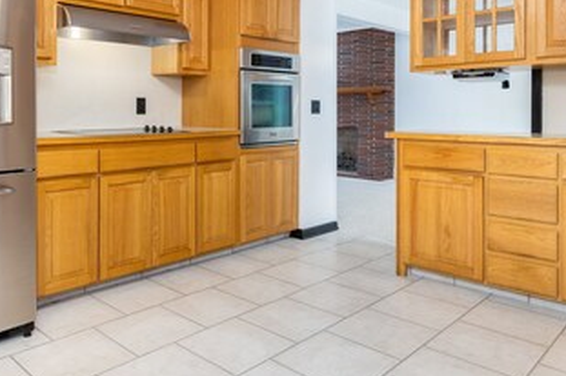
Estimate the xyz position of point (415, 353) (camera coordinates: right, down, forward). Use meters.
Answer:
(0.55, 0.69, 2.40)

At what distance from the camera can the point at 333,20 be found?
4426 millimetres

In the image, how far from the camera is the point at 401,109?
8.00 meters

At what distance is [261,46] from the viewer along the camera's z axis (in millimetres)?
3726

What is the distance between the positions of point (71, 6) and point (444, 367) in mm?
2647

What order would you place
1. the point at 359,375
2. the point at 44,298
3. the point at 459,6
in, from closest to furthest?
the point at 359,375 → the point at 44,298 → the point at 459,6

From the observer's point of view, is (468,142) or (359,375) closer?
(359,375)

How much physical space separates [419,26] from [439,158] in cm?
90

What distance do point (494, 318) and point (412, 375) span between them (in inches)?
33.2

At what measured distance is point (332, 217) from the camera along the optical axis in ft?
15.0

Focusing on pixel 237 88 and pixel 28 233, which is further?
pixel 237 88

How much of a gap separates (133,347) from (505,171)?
2147 mm

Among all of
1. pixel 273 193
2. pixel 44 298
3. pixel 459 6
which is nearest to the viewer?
pixel 44 298

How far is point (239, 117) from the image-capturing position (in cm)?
362

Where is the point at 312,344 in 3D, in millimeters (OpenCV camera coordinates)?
(110, 680, 2422)

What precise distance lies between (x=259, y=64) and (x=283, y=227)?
1.30 metres

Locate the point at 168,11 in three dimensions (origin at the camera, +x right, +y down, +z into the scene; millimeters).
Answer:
(-800, -1228, 3312)

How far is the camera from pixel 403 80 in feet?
26.2

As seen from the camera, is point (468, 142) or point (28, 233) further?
point (468, 142)

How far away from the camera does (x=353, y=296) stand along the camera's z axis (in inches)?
119

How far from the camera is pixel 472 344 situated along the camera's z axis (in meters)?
2.53

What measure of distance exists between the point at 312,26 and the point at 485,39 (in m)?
1.49

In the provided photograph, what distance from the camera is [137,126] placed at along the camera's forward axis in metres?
3.60
